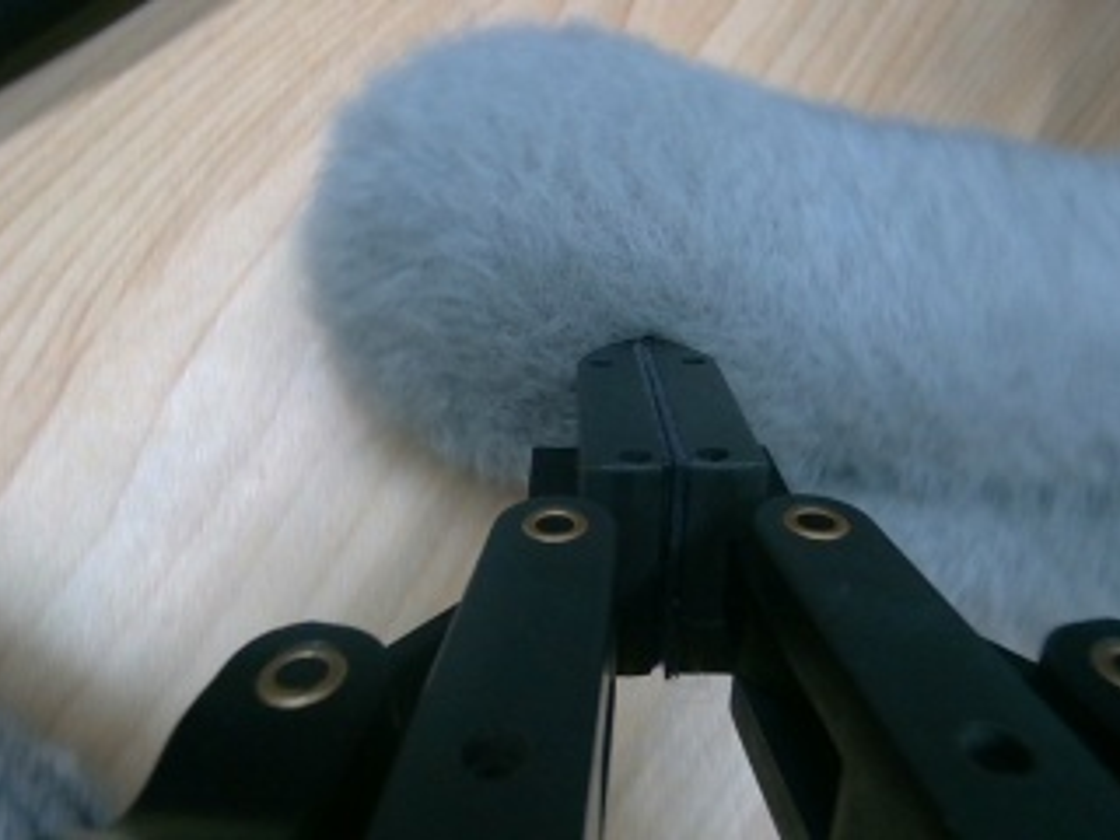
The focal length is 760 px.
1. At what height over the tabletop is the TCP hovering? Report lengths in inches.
0.7 inches
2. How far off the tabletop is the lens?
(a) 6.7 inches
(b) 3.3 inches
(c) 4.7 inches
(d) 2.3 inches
(c)
